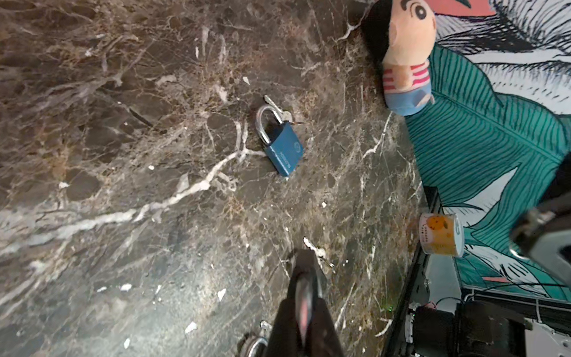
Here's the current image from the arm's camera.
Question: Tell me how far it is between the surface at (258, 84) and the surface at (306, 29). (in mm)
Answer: About 111 mm

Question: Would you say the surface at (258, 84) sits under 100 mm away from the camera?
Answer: No

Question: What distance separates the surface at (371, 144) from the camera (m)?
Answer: About 0.444 m

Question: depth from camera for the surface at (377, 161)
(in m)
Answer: About 0.453 m

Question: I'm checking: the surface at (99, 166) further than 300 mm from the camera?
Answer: No

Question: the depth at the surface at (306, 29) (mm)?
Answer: About 331 mm

